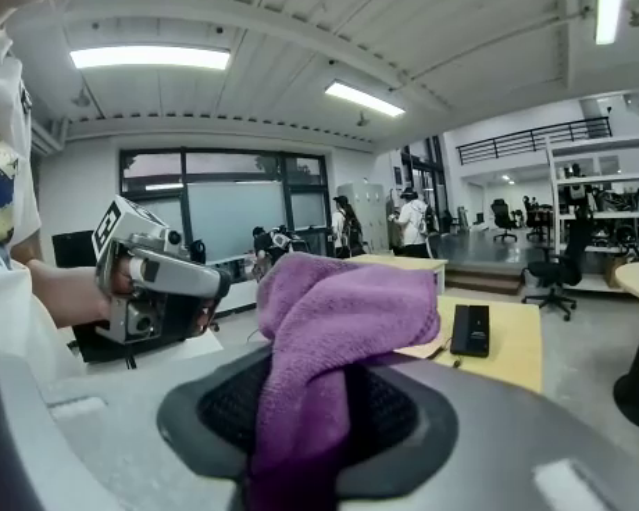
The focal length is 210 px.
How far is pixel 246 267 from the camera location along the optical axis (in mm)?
3229

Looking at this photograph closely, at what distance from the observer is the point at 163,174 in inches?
96.66

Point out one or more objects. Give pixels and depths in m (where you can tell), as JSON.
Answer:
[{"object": "telephone", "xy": [470, 329], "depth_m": 0.563}, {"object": "cloth", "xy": [324, 352]}]

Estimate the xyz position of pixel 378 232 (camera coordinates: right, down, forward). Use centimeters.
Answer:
(112.0, -42.8, 389.0)

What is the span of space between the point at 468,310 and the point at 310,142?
3.54 metres

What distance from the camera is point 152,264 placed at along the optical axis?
15.4 cm

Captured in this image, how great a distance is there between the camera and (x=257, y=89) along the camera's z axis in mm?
2002

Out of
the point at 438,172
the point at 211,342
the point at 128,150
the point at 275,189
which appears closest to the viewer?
the point at 211,342

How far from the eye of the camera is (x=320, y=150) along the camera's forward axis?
3.69 meters

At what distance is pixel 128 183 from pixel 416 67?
398.5cm

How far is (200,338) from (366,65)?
253.5cm

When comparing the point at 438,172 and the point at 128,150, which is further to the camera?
the point at 438,172

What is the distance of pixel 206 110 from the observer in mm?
2179

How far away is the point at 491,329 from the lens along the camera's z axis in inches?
24.56

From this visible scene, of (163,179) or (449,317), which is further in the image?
(163,179)

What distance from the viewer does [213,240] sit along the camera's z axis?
2935mm

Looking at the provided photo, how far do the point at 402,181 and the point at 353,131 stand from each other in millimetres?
2165

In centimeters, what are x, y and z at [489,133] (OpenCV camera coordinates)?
(651.0, -449.4, 603.1)
